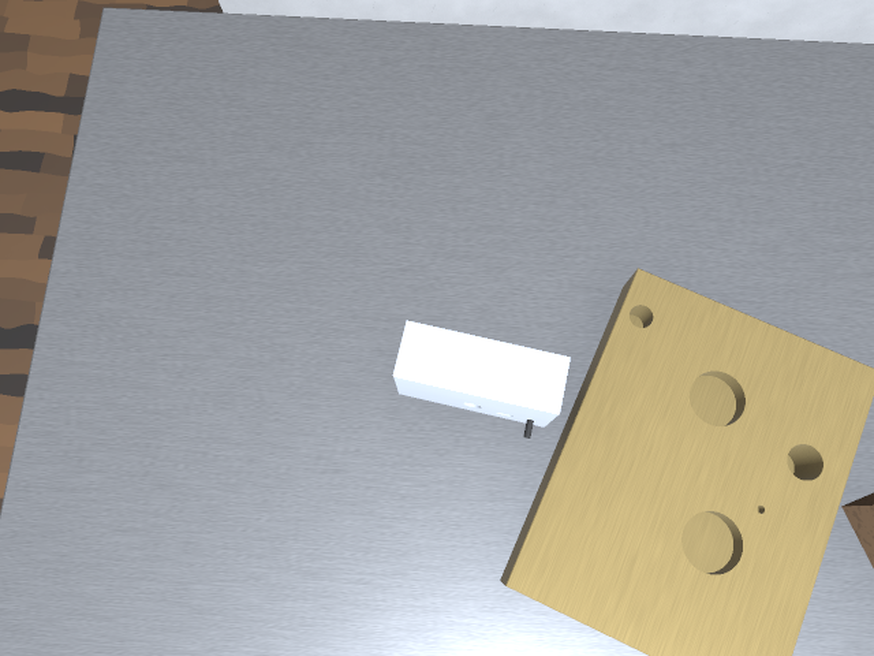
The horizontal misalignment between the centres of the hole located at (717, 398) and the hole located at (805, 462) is 5.8 centimeters.
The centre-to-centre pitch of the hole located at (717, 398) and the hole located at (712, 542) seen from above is 8.0 centimeters.
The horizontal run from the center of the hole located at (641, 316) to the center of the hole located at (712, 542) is 13.2 centimeters.
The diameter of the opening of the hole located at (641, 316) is 1.4 centimeters.
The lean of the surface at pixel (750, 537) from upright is 89°.
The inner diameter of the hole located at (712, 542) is 3.4 centimeters.
